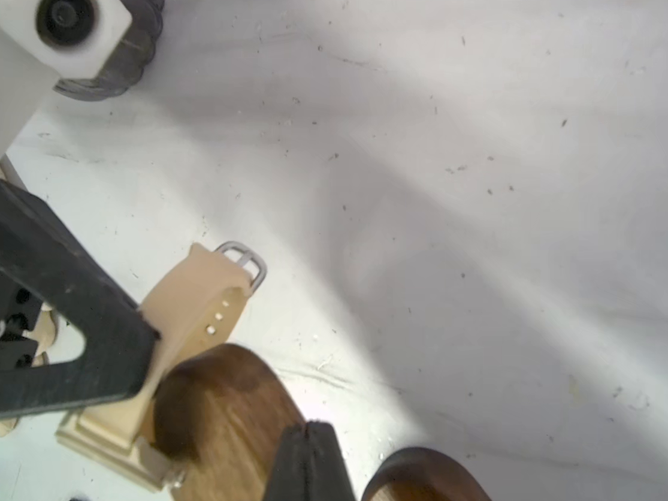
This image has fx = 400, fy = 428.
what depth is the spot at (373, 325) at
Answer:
181 mm
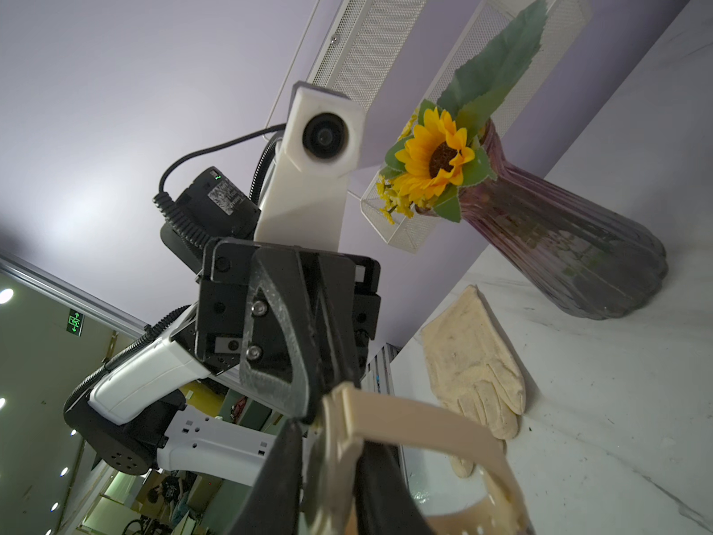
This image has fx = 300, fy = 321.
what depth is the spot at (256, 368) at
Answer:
134 mm
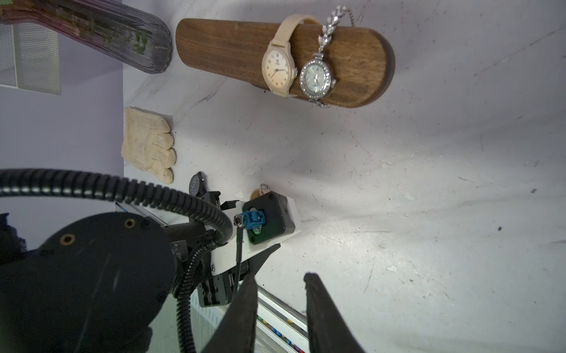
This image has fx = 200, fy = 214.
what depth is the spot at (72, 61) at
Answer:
497 mm
